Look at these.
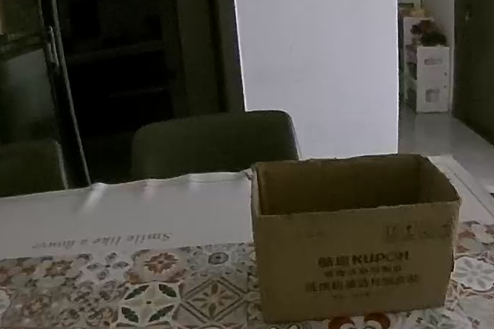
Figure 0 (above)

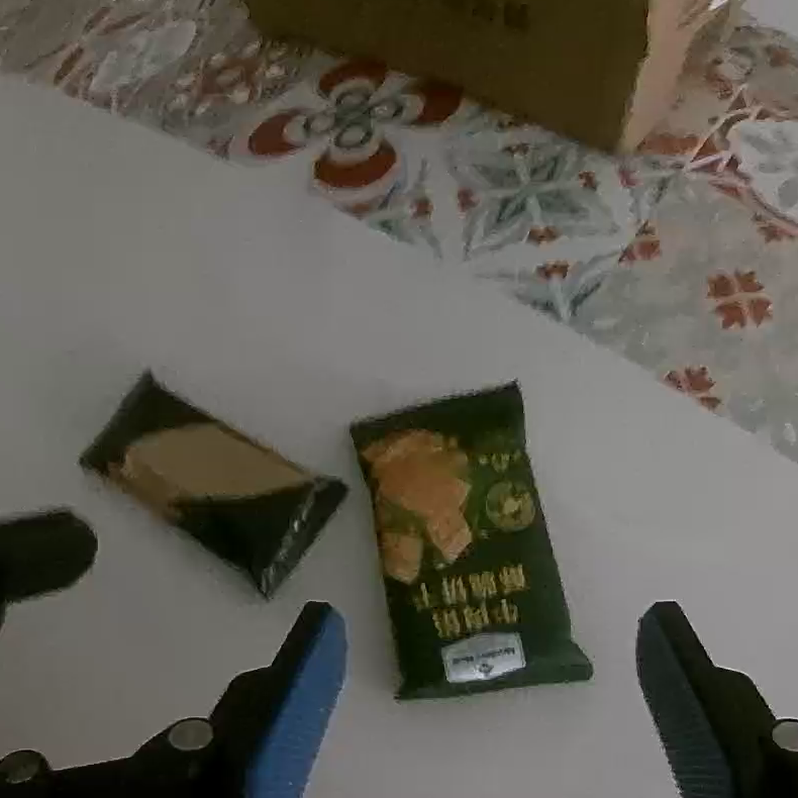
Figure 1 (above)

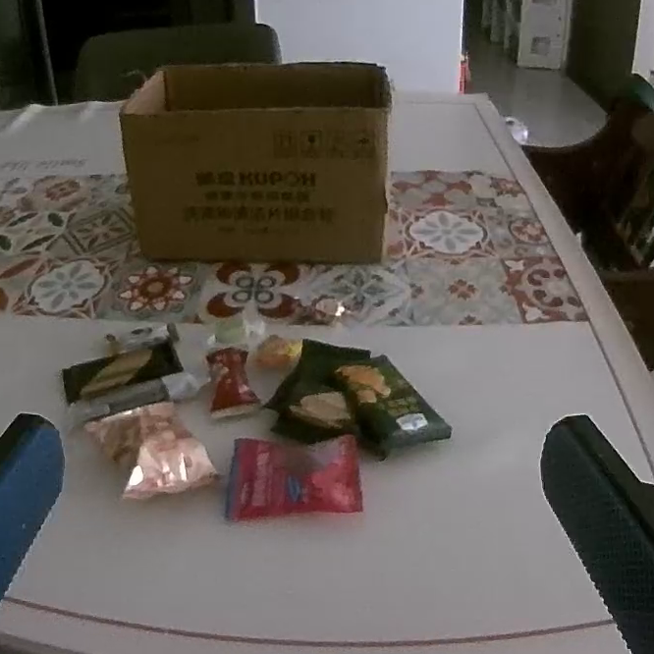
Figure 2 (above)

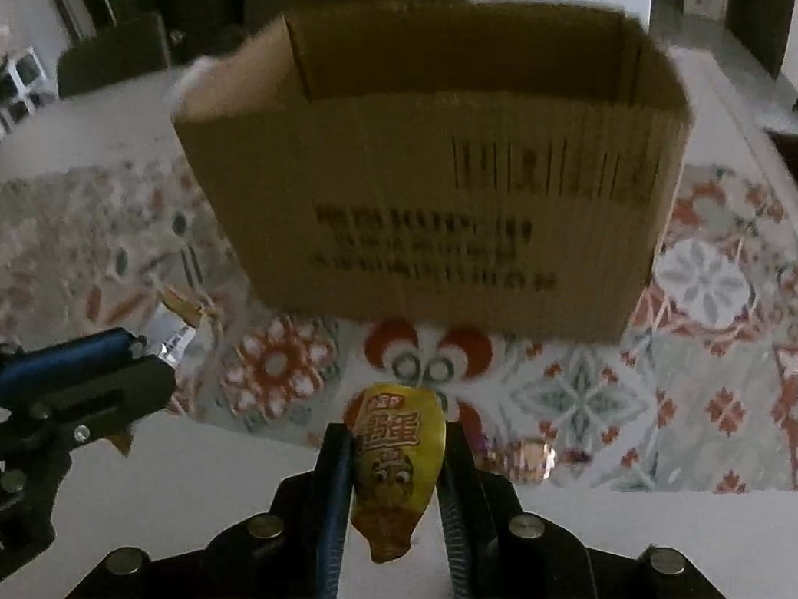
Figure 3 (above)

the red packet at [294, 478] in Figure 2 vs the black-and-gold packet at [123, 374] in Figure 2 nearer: red packet
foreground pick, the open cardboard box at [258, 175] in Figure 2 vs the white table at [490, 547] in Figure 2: white table
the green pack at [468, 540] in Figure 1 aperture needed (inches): 1.8
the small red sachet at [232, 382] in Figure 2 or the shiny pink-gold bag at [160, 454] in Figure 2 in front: shiny pink-gold bag
